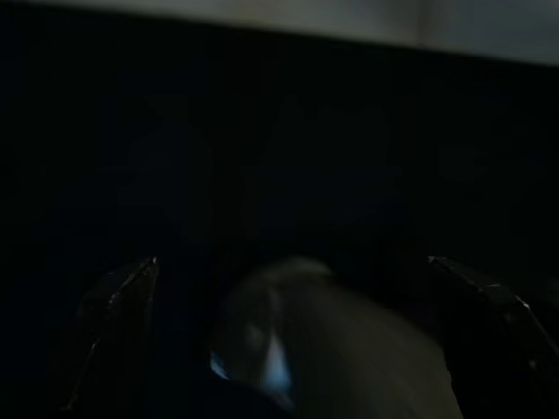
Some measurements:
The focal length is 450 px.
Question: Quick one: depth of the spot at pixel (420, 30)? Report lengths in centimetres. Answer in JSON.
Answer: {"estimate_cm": 66.3}

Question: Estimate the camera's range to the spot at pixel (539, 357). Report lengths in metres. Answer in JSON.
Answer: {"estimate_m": 0.071}

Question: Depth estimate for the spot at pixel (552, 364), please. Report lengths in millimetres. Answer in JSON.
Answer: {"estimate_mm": 70}

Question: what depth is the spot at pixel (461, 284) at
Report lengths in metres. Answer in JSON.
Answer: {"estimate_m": 0.092}

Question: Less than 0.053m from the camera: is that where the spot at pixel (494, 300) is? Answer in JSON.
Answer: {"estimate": false}

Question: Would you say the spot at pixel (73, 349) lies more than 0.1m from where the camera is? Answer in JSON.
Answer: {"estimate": false}

